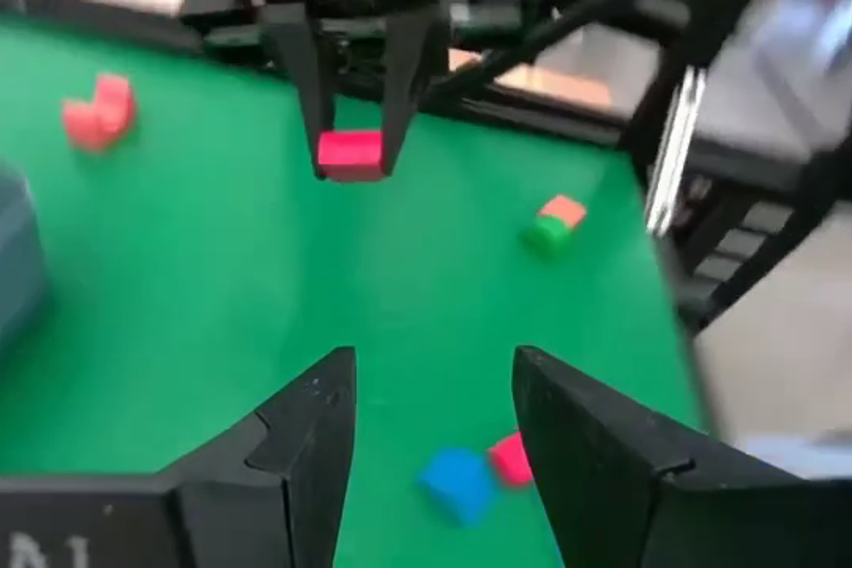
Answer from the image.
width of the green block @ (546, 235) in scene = 3.3 centimetres.
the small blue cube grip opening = 4.0 centimetres.
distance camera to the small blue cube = 28.9 centimetres.
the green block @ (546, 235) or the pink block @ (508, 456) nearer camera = The pink block.
